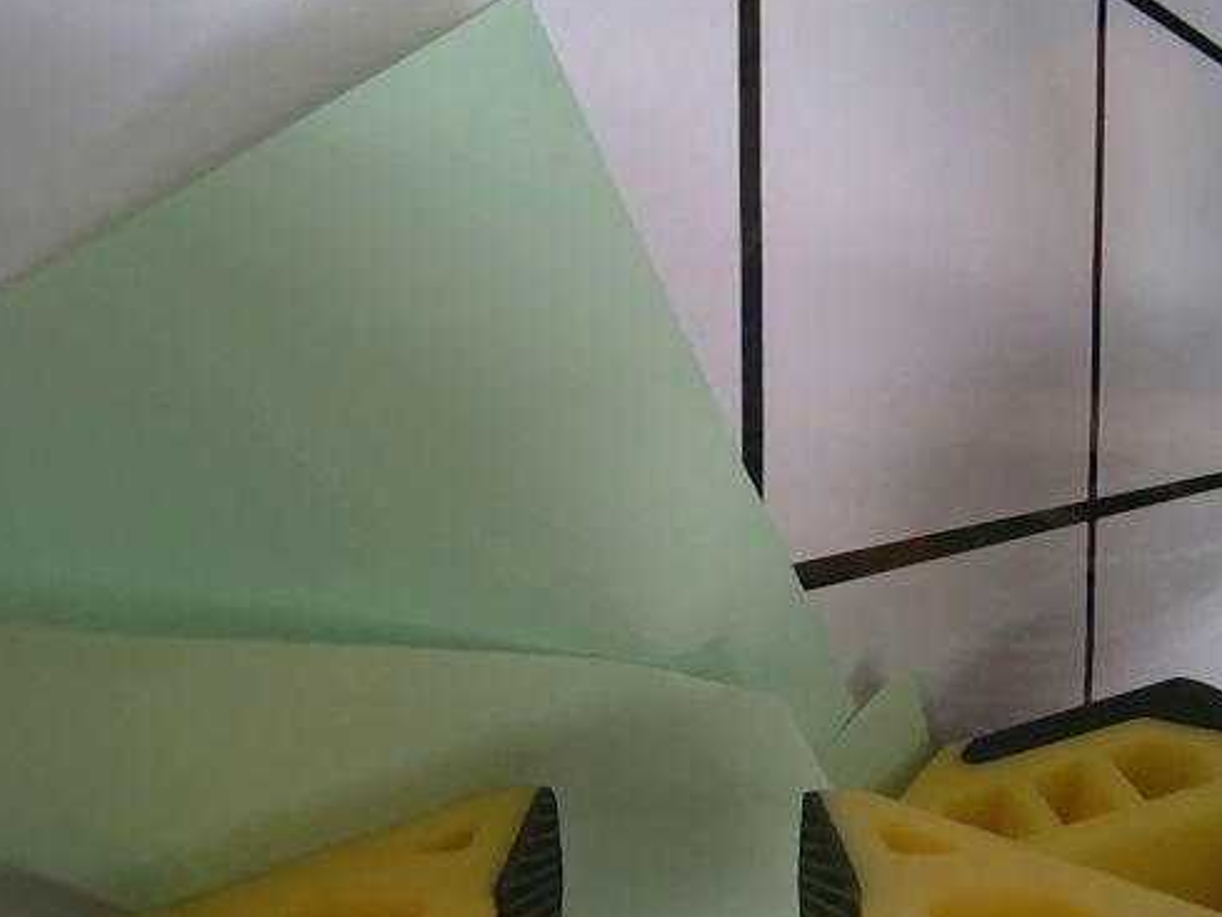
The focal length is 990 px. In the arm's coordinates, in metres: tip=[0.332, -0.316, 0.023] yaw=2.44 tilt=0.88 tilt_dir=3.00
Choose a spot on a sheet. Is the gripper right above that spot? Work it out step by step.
Sheet: at (371, 368)
Spot straight below the gripper: (601, 802)
Offset right in the picture ~ -0.023 m
Offset up in the picture ~ 0.043 m
Picture right, in the arm's axes = (cos(yaw), sin(yaw)) = (cos(2.44), sin(2.44)) = (-0.764, 0.645)
Picture up, in the arm's axes = (-sin(yaw), cos(yaw)) = (-0.645, -0.764)
Move = offset right * picture right + offset up * picture up = -0.023 * (-0.764, 0.645) + 0.043 * (-0.645, -0.764) = (-0.010, -0.048) m
New position = tip + move = (0.332, -0.316) + (-0.010, -0.048) = (0.322, -0.364) m
Length of the move = sqrt((-0.010)**2 + (-0.048)**2) = 0.049 m
Lined up (within 0.02 m)? 0.049 >= 0.02, so no
